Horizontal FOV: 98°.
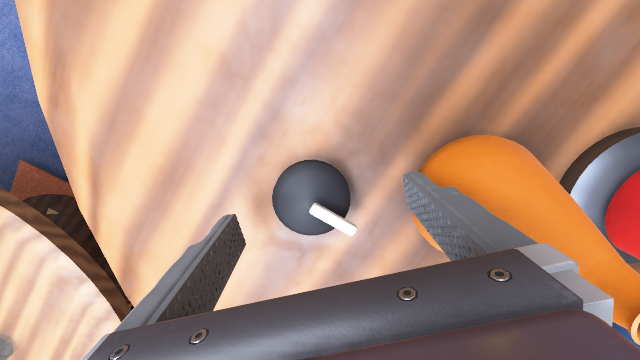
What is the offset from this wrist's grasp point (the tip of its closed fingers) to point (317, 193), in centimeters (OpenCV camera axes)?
(-0.3, -1.1, 0.6)

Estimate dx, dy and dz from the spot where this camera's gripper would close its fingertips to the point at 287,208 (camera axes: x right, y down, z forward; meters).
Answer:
(-0.024, 0.000, 0.010)

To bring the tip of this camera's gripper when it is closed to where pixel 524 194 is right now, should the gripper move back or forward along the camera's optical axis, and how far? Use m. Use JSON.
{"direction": "back", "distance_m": 0.043}

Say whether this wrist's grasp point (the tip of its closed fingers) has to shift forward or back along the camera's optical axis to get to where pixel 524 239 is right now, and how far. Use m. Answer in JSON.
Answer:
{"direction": "back", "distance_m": 0.097}

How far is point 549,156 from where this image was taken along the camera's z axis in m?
0.20

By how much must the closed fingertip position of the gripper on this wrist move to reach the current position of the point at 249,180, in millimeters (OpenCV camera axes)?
(-53, -20, 21)

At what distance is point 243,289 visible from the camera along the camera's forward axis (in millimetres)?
233

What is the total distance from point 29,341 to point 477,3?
3.139 ft

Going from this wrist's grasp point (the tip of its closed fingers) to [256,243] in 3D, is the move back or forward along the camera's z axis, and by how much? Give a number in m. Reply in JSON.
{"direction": "forward", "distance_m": 0.036}

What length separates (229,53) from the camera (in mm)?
181

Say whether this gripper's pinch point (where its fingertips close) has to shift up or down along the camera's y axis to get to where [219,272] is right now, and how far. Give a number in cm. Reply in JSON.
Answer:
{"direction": "down", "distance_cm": 2.8}

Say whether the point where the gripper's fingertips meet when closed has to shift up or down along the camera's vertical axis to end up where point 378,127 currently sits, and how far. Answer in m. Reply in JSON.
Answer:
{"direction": "up", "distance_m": 0.057}

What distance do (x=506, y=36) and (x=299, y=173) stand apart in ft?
0.52

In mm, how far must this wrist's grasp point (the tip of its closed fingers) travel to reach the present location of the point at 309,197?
13

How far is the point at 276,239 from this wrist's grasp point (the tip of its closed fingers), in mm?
56

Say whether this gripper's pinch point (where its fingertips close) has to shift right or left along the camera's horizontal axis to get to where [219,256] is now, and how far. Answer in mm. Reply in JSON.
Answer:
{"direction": "left", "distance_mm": 54}

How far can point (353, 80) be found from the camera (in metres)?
0.19

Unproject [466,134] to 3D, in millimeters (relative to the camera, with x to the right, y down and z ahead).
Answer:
(103, -32, 196)

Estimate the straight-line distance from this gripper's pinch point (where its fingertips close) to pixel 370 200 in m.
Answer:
0.04

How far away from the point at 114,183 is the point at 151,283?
88 mm
